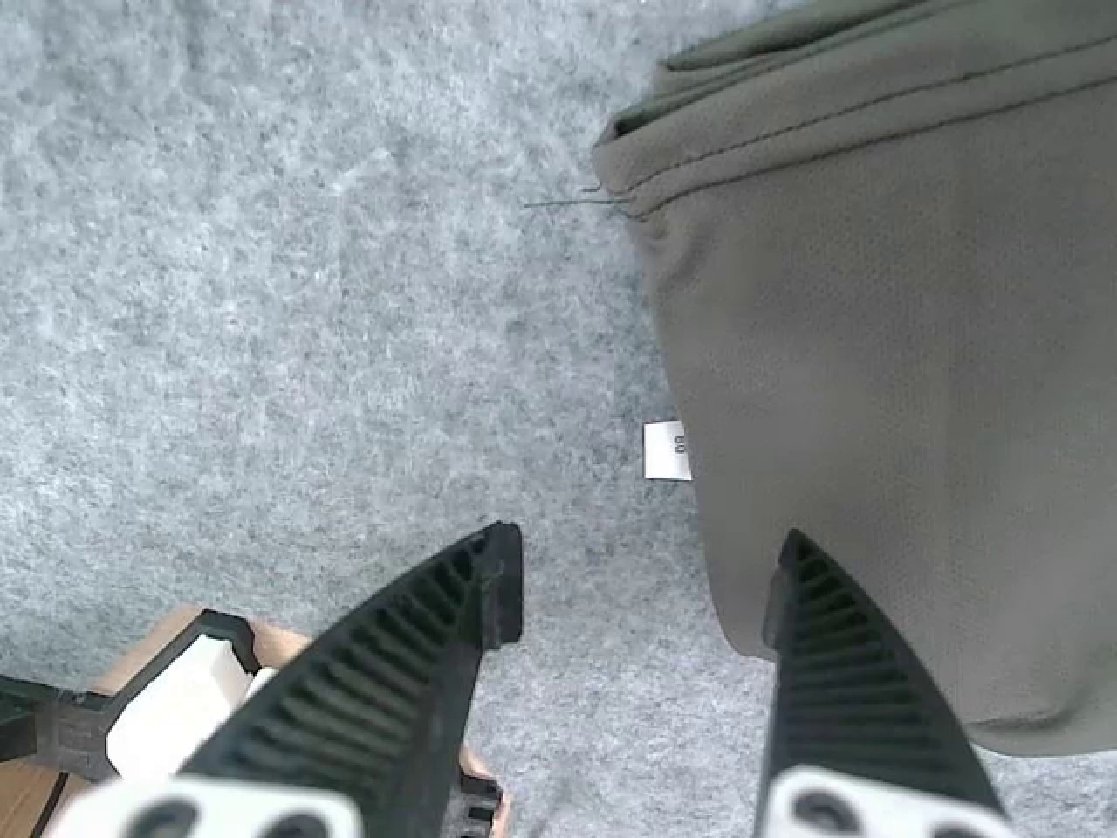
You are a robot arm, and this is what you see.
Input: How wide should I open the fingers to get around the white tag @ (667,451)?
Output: 1.1 centimetres
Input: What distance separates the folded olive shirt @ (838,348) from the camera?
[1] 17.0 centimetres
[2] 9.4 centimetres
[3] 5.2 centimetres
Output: [1] 17.0 centimetres
